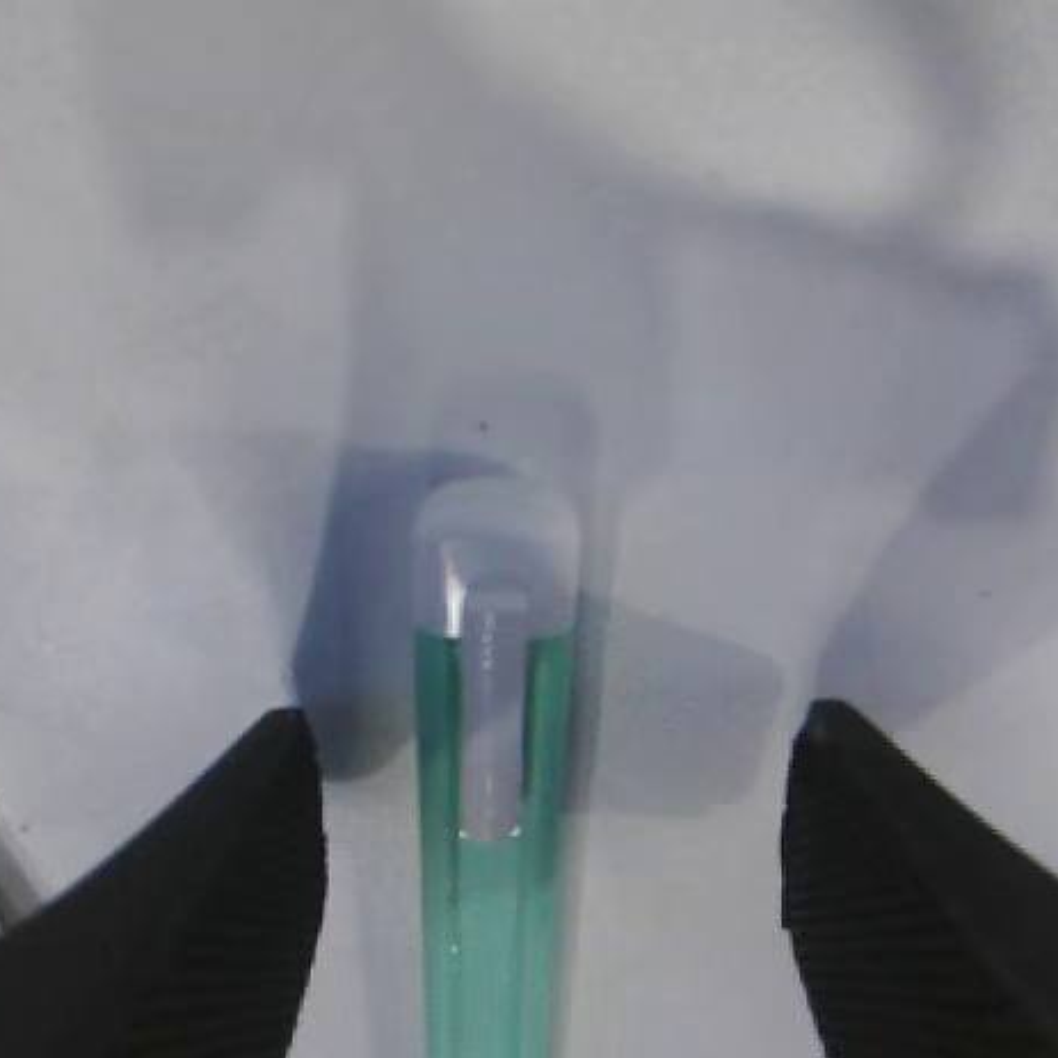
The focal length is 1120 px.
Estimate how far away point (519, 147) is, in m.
0.09
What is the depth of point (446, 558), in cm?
10.3
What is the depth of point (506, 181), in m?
0.09
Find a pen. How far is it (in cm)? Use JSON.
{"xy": [494, 535], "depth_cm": 10.1}
